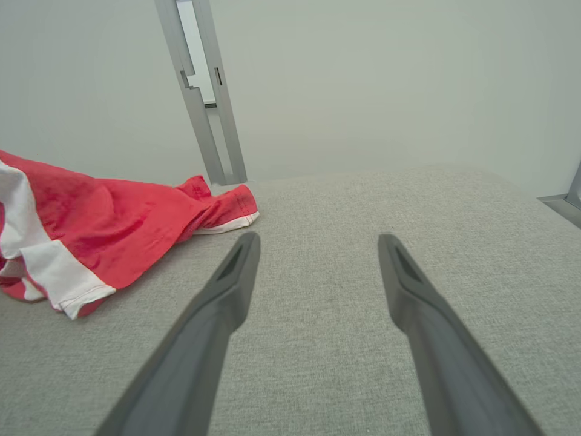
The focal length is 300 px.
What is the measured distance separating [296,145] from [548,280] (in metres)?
0.57

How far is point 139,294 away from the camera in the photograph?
26.1 centimetres

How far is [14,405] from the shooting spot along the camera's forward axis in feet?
0.64

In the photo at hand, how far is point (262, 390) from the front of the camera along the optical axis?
0.18 m

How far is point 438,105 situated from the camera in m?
0.67

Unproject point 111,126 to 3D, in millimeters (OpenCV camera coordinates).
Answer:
(-408, -208, 694)

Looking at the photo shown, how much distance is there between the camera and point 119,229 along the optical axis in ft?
0.95

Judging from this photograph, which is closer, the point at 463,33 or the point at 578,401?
the point at 578,401

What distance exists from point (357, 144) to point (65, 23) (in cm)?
65.2

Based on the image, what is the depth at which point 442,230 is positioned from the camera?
292 millimetres

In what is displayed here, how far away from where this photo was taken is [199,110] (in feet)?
2.23

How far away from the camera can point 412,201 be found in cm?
34.7

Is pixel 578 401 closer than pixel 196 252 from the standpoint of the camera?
Yes

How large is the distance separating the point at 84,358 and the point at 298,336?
0.15 m

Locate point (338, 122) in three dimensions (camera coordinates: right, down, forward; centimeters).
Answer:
(11.3, -22.2, 68.8)

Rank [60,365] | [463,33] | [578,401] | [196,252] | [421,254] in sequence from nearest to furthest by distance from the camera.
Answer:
[578,401], [60,365], [421,254], [196,252], [463,33]

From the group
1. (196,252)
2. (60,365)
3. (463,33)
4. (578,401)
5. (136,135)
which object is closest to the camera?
(578,401)

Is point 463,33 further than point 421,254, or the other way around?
point 463,33

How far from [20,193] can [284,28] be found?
53.0 cm

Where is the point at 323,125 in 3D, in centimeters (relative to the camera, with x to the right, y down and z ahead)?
(7.8, -21.5, 69.1)

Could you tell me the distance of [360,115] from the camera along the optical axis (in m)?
0.68

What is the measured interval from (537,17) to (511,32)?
0.203 ft

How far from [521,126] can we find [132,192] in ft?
2.83
